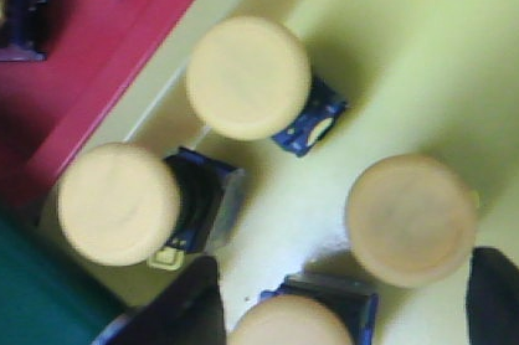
Turned upside down by a half turn, would the image show the red tray @ (x=20, y=118) in its left half?
Answer: no
If this image were split down the middle into two tiles, which tile would lack the part of the red tray @ (x=20, y=118), left or right?
Answer: right
